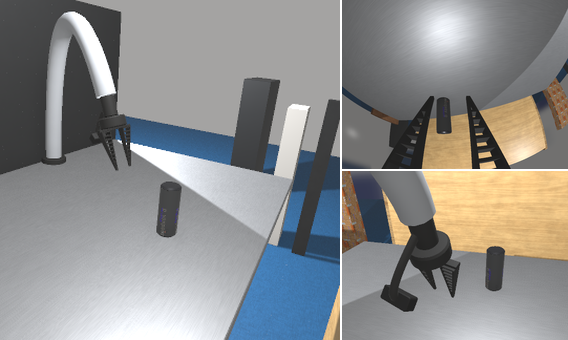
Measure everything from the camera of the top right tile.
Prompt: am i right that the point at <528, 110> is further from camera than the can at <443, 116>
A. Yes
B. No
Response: A

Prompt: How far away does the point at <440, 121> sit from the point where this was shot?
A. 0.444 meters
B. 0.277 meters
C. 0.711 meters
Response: B

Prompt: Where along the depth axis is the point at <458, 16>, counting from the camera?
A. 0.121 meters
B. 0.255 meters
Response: A

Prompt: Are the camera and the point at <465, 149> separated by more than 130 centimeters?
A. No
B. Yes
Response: A

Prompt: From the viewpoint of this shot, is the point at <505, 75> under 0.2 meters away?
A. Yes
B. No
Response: B

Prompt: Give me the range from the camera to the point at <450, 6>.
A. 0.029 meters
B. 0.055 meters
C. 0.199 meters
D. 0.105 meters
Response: D

